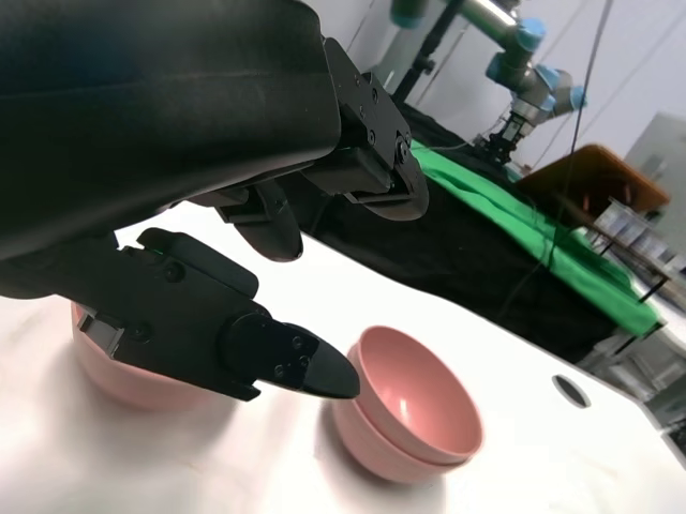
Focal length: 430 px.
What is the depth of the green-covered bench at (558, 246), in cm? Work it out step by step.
Real size ≈ 63.2 cm
Opposite edges: (436, 152), (657, 323)
Size in the image = √((657 - 436)² + (323 - 152)²) = 279 px
Distance from the camera = focal length · real size / size in the image = 430 · 63.2 / 279 = 97.4 cm
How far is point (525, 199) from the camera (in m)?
1.168
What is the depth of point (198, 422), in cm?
28.0
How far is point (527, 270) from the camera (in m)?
0.926
